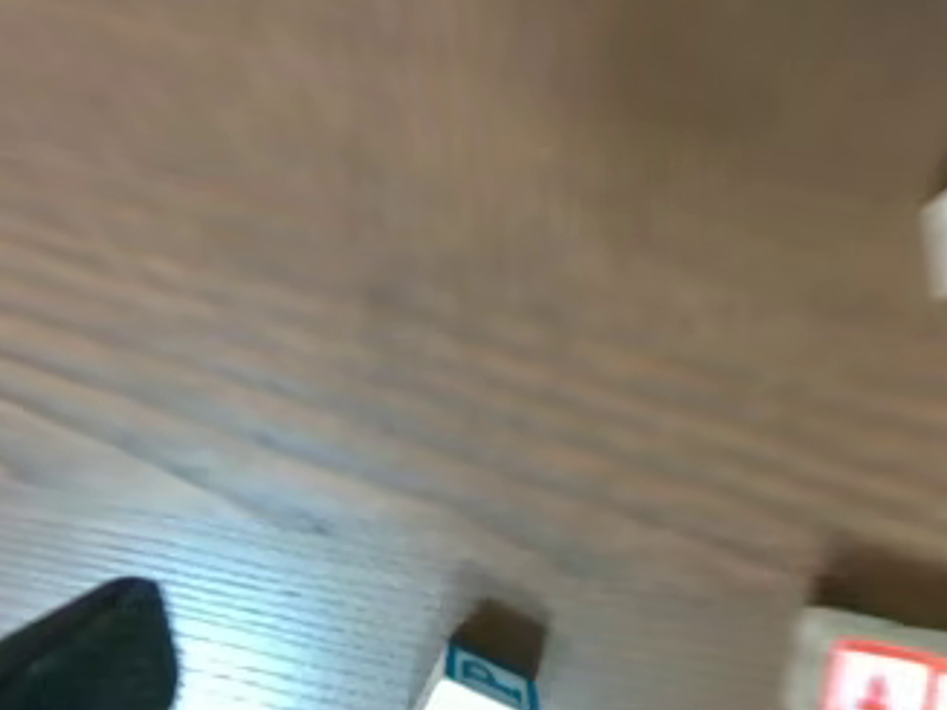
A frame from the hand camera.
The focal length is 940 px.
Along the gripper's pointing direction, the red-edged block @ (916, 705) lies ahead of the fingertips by 0.116 metres.
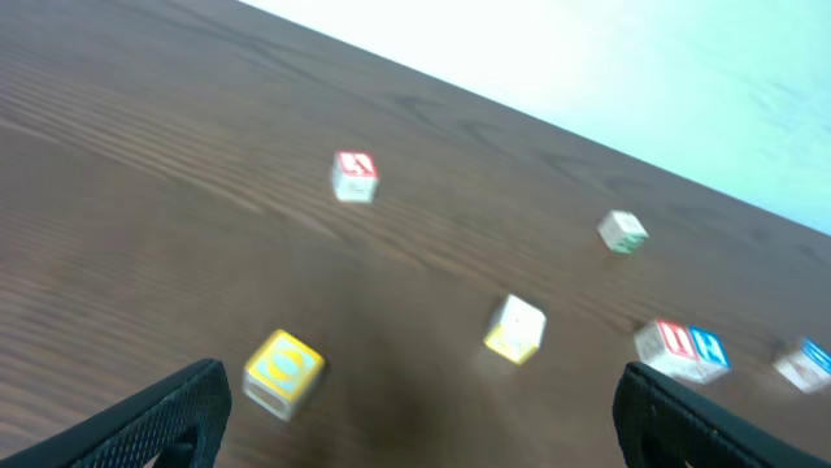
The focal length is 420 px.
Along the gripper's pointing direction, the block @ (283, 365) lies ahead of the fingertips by 0.099 metres.
